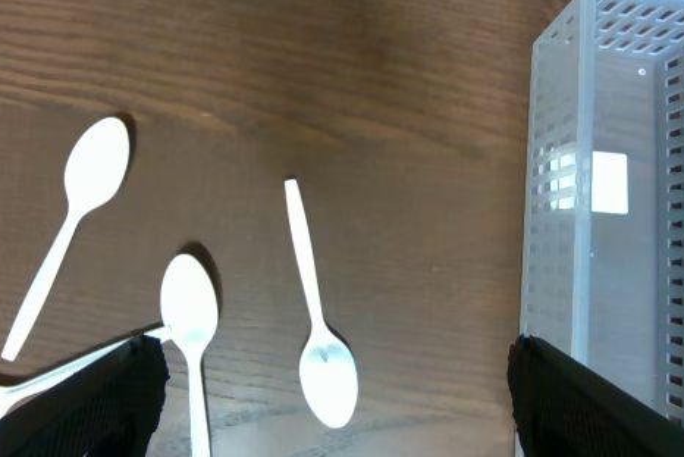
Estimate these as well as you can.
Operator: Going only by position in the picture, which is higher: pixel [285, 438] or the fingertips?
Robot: The fingertips
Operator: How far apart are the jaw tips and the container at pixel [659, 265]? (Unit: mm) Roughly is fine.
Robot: Approximately 351 millimeters
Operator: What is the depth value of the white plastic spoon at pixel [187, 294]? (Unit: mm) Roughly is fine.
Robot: Approximately 312 millimeters
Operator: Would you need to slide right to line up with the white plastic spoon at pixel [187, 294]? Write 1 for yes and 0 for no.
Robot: 0
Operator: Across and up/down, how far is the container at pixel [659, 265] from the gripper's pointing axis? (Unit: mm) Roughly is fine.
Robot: Right 242 millimeters; down 128 millimeters
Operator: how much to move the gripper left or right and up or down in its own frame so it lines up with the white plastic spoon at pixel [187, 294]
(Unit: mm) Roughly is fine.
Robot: Left 95 millimeters; down 124 millimeters
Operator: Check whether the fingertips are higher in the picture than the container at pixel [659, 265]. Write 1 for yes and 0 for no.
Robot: 0
